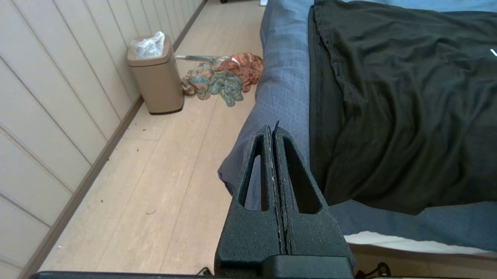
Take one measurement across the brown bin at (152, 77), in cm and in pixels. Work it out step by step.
Actual size: about 18.7 cm
Endpoints: (137, 81), (177, 71)
Size in the image = sqrt((177 - 137)^2 + (81 - 71)^2) = 41 px
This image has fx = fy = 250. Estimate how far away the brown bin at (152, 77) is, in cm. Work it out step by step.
Distance = focal length * actual size / size in the image = 250 * 18.7 / 41 = 114.0 cm
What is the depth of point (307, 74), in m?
0.42
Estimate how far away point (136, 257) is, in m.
0.86
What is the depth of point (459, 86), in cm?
37.2
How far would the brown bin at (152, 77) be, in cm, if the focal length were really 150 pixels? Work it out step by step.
Distance = focal length * actual size / size in the image = 150 * 18.7 / 41 = 68.4 cm
